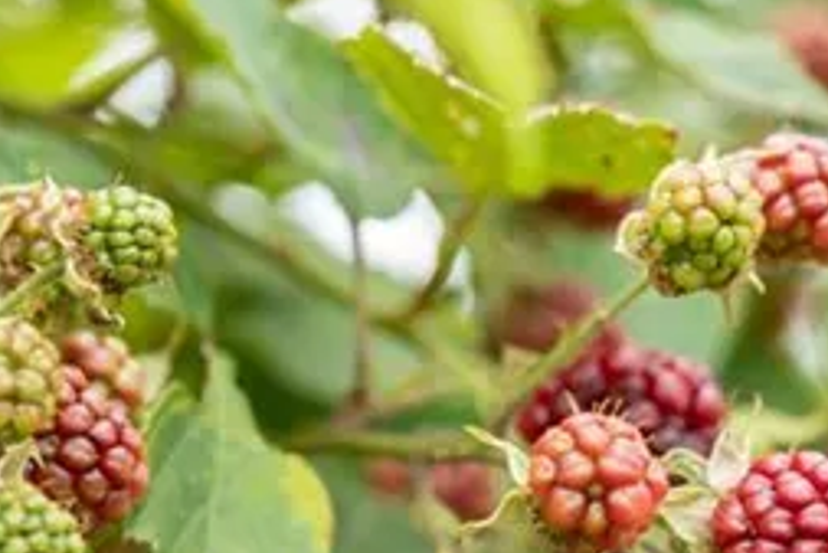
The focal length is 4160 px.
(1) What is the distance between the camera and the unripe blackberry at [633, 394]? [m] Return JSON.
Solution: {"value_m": 0.423}
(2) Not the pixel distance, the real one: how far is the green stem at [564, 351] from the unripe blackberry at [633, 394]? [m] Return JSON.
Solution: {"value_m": 0.009}
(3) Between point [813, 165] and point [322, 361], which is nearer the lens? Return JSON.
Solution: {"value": "point [813, 165]"}
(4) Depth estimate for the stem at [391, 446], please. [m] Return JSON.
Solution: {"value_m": 0.442}
